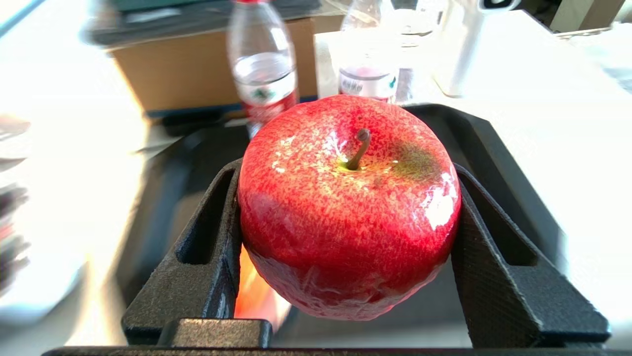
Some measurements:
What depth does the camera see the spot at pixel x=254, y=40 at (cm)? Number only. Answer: 33.0
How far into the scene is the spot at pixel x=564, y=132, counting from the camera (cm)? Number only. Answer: 42.0
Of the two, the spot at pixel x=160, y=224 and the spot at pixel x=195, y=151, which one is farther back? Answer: spot at pixel x=195, y=151
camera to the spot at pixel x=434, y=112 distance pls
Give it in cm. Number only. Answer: 46.6
